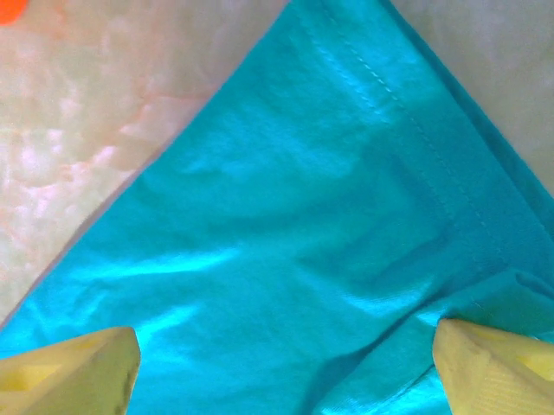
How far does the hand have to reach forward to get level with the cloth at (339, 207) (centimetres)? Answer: Approx. 3 centimetres.
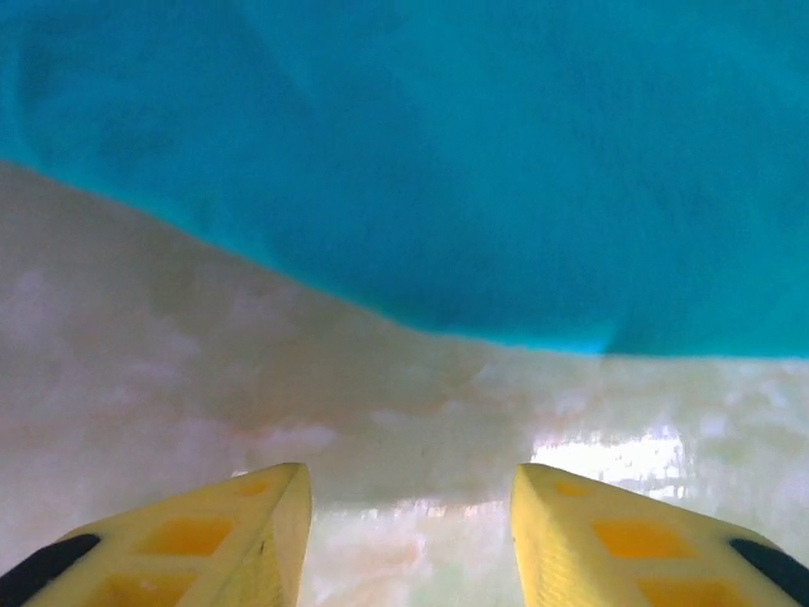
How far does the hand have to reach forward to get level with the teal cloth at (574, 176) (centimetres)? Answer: Approx. 3 centimetres.
